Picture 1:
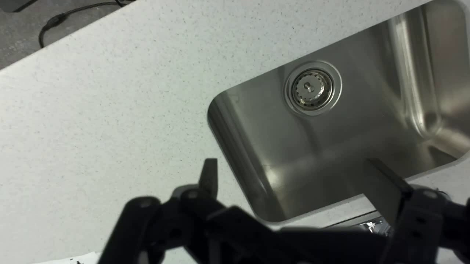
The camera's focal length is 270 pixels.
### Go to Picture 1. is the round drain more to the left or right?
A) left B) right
B

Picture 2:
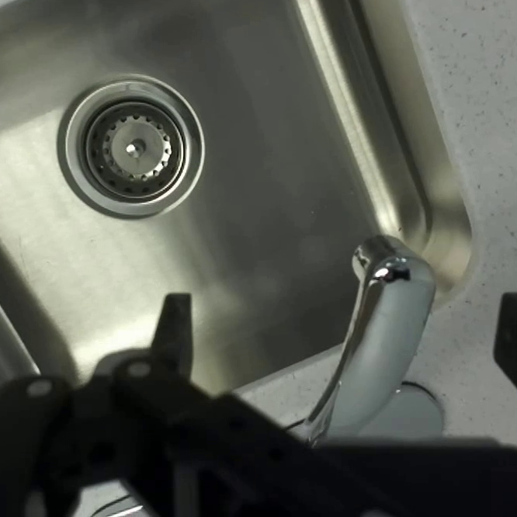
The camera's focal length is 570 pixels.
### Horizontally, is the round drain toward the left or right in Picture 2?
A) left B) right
A

